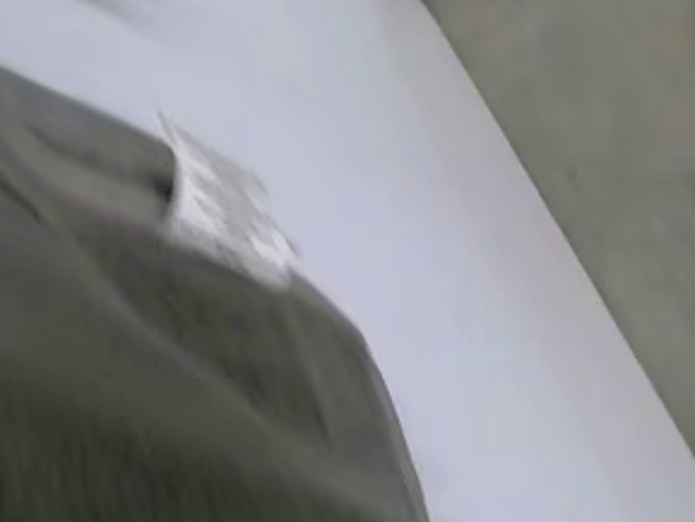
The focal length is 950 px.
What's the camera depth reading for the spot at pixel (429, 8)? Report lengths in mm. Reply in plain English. The spot at pixel (429, 8) sits about 884 mm away.
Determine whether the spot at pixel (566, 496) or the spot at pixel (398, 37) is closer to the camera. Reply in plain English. The spot at pixel (566, 496) is closer.
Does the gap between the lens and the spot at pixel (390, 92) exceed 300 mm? Yes.
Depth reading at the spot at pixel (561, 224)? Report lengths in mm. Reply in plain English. Approximately 725 mm.
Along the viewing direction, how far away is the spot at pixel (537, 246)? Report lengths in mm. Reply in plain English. Approximately 656 mm.
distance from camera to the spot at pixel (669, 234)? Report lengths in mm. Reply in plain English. The spot at pixel (669, 234) sits about 665 mm away.
